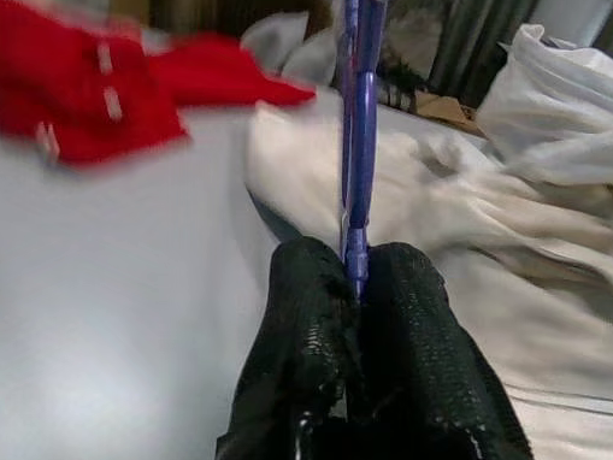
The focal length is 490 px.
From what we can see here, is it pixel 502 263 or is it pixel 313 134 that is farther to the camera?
pixel 313 134

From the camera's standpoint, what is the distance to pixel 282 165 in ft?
1.369

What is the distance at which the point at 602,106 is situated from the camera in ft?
0.954

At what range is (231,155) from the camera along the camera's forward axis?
0.472 metres

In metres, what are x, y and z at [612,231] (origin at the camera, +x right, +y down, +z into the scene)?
(0.184, 0.001, 0.288)

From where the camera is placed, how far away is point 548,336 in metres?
0.226

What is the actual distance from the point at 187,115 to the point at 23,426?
0.384m

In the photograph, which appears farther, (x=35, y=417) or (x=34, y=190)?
(x=34, y=190)

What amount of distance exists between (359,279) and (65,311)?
0.744 feet

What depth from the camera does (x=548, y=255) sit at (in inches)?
9.57

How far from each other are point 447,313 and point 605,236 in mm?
264

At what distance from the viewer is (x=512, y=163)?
0.295 metres

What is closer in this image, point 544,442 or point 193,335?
point 544,442

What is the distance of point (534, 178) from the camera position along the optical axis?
0.933ft

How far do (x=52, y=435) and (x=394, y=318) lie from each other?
7.54 inches

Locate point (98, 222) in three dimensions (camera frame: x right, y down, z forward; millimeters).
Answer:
(-142, -5, 334)

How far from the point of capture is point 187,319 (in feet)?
0.909

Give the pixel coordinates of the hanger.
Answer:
(358,112)
